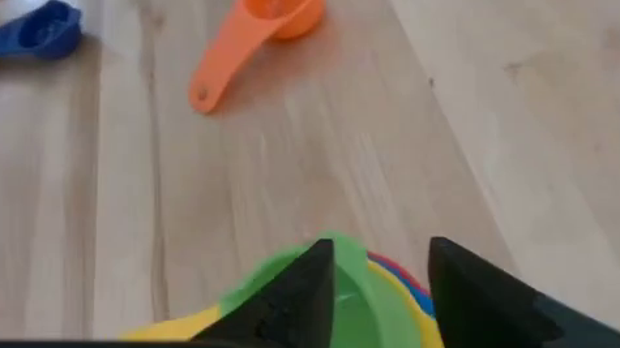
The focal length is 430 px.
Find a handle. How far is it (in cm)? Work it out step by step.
Location: (246, 30)
Endpoints: (189, 99), (255, 16)
Size in pixels = sqrt((255 - 189)**2 + (99 - 16)**2) = 106 px
Actual size ~ 7.3 cm
Depth = focal length * actual size / size in pixels = 430 * 7.3 / 106 = 29.6 cm
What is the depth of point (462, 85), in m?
0.265
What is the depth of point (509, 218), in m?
0.224
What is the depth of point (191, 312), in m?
0.235
